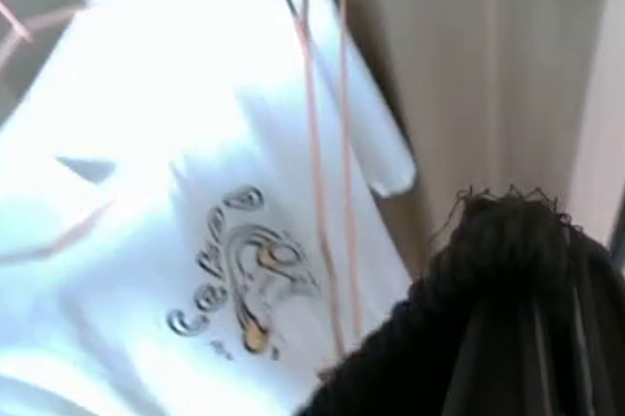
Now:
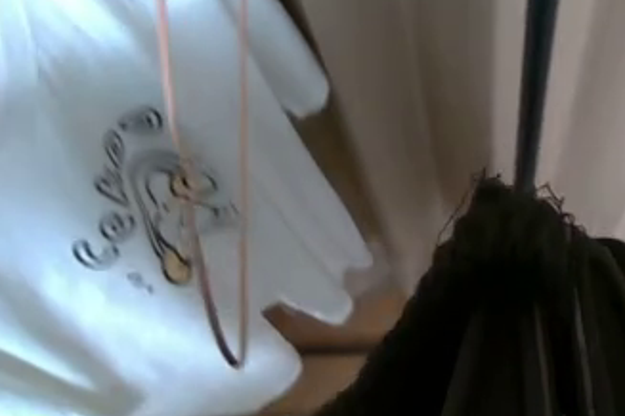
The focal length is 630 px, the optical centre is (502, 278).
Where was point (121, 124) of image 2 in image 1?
[225, 202]
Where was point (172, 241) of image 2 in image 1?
[255, 311]
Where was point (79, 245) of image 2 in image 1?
[173, 314]
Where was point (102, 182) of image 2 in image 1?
[203, 257]
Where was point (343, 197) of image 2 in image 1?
[410, 270]
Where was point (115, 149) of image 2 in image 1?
[217, 224]
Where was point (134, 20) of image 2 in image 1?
[253, 110]
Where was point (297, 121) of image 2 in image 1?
[380, 200]
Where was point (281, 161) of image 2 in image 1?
[361, 237]
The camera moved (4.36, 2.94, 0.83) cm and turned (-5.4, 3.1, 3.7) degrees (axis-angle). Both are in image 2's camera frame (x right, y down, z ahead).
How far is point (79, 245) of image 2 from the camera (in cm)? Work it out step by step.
In image 1: (173, 314)
Lens distortion: too large to triangulate
Estimated depth ~ 55.2 cm
